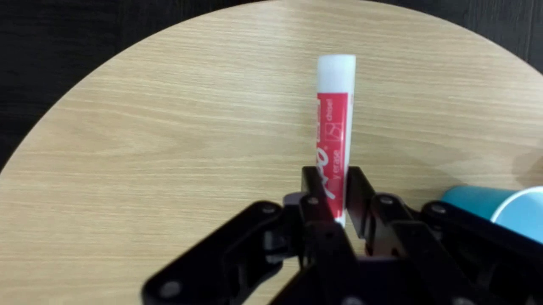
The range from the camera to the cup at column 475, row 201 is 12.5 inches.
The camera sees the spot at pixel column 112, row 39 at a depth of 42.6 inches.
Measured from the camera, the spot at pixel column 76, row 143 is 14.7 inches away.
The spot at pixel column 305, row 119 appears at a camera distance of 14.7 inches.
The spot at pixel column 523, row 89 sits 14.8 inches from the camera.
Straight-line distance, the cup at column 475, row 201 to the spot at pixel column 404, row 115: 4.8 inches.
